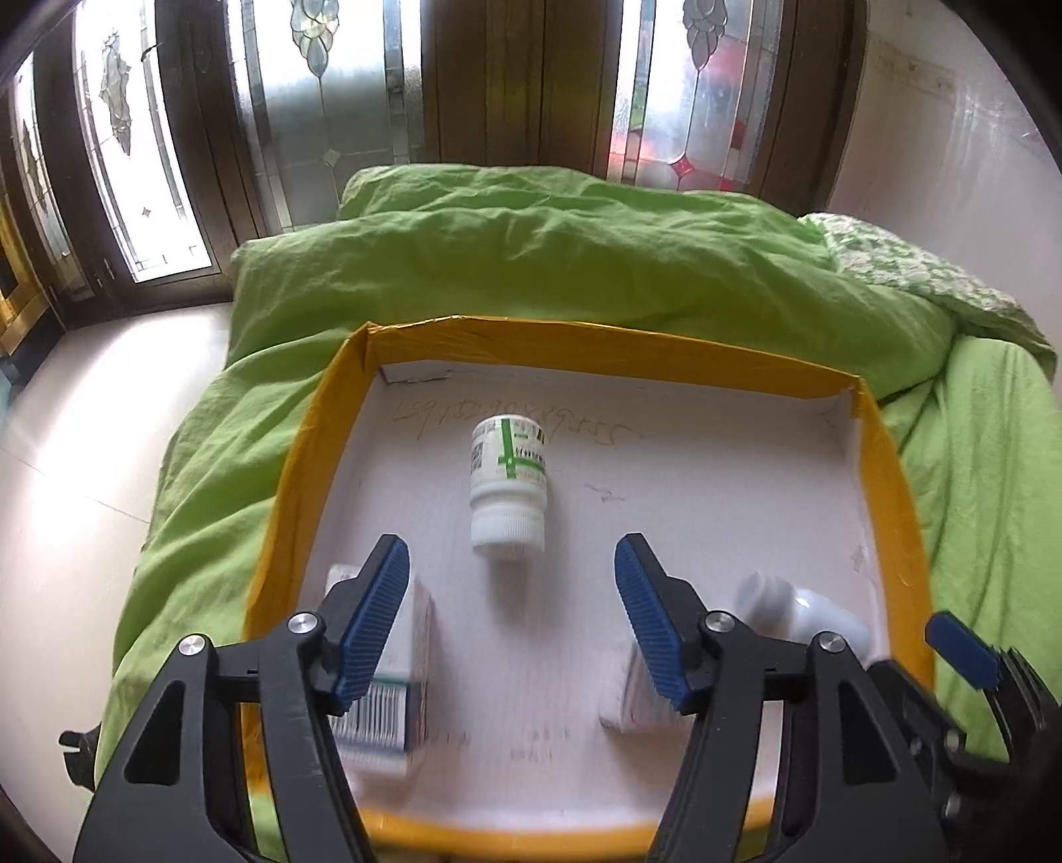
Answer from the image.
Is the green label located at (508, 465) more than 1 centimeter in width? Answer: yes
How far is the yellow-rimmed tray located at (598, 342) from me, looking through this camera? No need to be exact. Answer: Roughly 21 centimeters from the viewpoint.
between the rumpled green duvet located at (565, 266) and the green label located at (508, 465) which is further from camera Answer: That's the rumpled green duvet.
